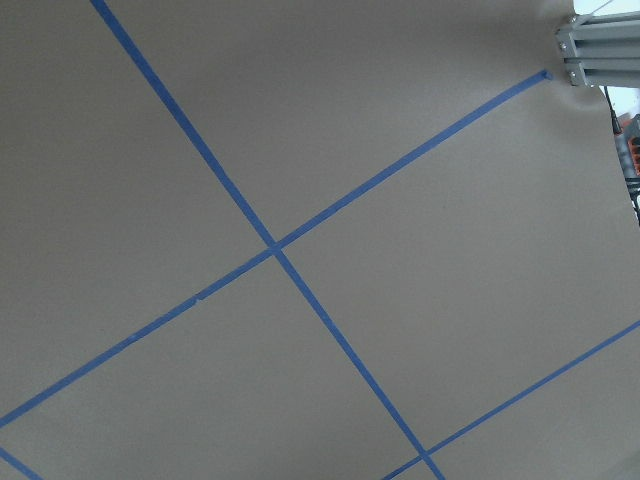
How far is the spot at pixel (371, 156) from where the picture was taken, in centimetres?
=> Looks like 49.7 cm.
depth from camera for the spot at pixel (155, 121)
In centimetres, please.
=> About 44.5 cm from the camera.
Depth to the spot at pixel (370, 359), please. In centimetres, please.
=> 59.1 cm, roughly.
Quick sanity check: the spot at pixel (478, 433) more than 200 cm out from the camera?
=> no
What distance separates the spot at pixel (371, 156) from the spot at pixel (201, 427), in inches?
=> About 15.4 in apart.
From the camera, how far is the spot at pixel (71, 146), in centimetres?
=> It's about 43.8 cm away.
